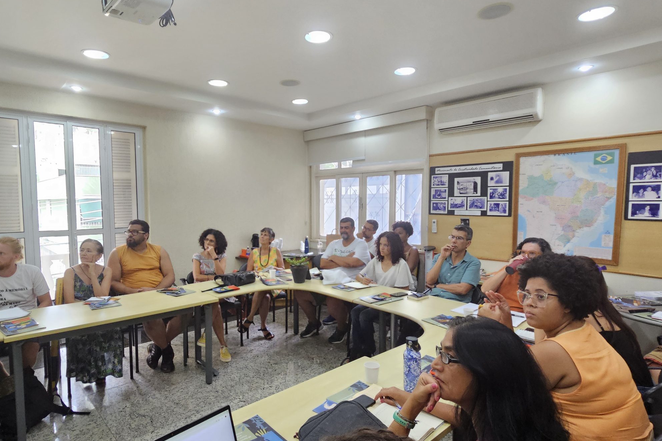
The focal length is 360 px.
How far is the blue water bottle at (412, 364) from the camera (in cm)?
155.1
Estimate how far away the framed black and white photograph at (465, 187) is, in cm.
438.3
